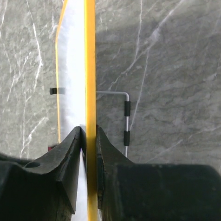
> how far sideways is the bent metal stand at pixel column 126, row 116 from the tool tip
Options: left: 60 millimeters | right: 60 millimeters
right: 60 millimeters
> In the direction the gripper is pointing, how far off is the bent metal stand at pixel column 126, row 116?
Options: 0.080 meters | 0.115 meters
0.115 meters
